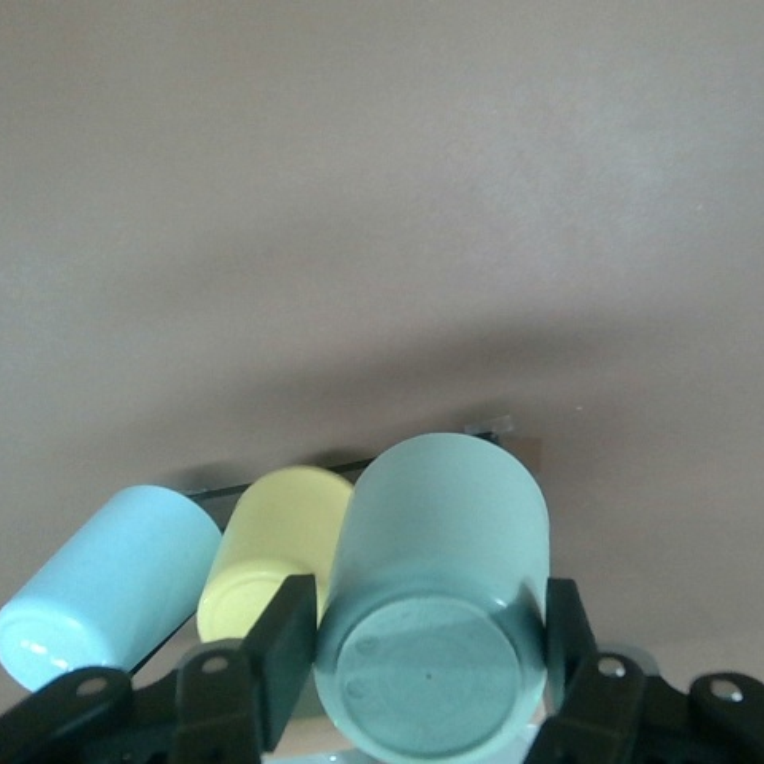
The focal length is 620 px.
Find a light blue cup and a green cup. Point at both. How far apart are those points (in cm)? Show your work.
Light blue cup: at (105, 581), depth ≈ 27.2 cm
Green cup: at (440, 605), depth ≈ 13.4 cm
Gap across the image ≈ 16.2 cm
Depth gap = 27.2 − 13.4 = 13.8 cm
Distance = √(gap across the image² + depth gap²) = √(16.2² + 13.8²) = 21.3 cm
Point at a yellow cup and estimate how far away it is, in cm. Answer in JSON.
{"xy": [272, 557], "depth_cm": 26.1}
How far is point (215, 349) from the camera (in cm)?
39.2
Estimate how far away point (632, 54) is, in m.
0.34
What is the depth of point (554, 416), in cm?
38.6
